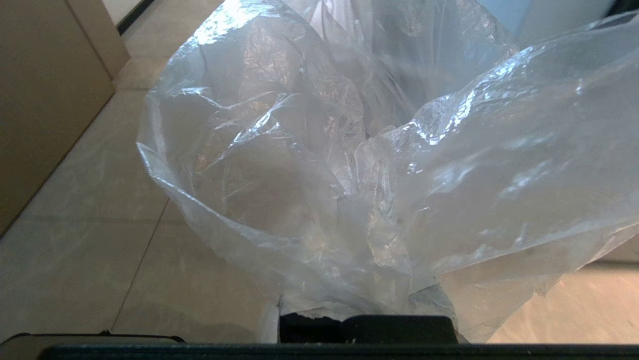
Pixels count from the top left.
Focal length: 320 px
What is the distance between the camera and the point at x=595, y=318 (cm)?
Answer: 65.0 cm
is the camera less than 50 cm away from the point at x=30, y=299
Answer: no
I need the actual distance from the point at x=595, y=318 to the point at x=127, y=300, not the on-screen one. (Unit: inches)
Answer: 39.0 in
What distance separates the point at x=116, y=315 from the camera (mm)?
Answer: 691 mm
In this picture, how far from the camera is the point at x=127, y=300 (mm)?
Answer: 713 mm
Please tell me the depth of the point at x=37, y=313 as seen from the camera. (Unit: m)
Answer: 0.700 m
